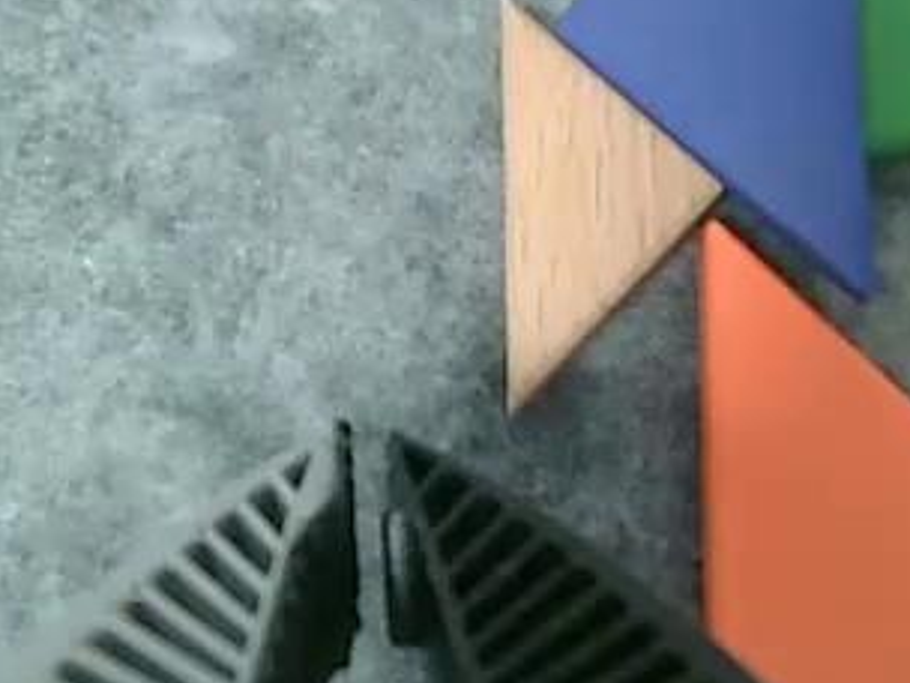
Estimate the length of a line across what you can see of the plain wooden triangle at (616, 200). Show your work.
Actual size ~ 2.2 cm
Endpoints: (503, 203), (718, 199)
Apparent size = sqrt((718 - 503)**2 + (203 - 199)**2) = 215 px
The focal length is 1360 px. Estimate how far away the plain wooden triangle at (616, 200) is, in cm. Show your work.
Distance from the camera = focal length * actual size / apparent size = 1360 * 2.2 / 215 = 13.9 cm
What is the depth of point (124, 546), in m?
0.137
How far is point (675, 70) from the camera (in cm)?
13.7
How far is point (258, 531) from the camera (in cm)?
11.2
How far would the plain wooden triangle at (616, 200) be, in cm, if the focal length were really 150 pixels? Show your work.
Distance from the camera = focal length * actual size / apparent size = 150 * 2.2 / 215 = 1.5 cm
